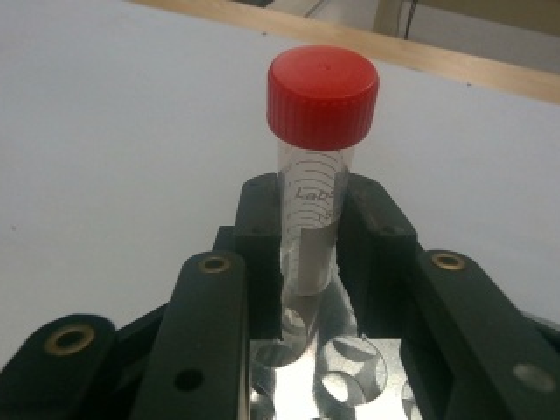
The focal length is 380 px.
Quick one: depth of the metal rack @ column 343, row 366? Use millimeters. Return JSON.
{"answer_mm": 83}
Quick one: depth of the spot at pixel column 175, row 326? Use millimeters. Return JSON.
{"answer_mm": 58}
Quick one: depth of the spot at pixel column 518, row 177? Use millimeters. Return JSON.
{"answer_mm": 266}
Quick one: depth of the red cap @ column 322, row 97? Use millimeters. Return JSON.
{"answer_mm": 56}
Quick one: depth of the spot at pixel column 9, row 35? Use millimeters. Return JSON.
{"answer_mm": 359}
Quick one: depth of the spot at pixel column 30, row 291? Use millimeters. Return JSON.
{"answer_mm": 193}
